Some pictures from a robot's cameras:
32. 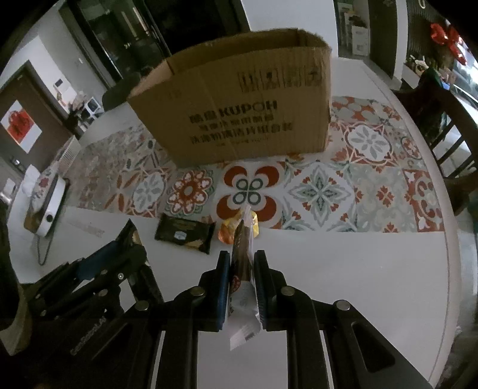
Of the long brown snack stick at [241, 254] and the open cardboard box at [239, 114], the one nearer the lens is the long brown snack stick.
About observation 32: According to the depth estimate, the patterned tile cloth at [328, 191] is twenty-one centimetres from the camera.
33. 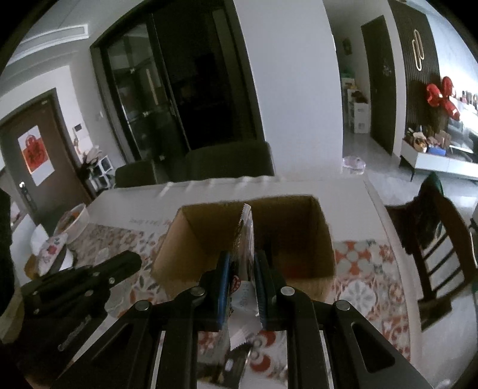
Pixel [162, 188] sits seventy-five centimetres from the camera.
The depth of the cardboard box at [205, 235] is thirty-five centimetres.
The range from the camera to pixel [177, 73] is one hundred nineteen centimetres.
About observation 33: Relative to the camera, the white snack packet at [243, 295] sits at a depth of nine centimetres.
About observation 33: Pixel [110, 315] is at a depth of thirty centimetres.
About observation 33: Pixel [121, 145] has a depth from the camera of one hundred sixty-one centimetres.
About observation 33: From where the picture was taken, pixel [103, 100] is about one hundred twenty-eight centimetres away.
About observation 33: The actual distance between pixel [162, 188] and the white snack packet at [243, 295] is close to seventy-six centimetres.
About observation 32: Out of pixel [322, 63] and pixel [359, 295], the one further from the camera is pixel [359, 295].
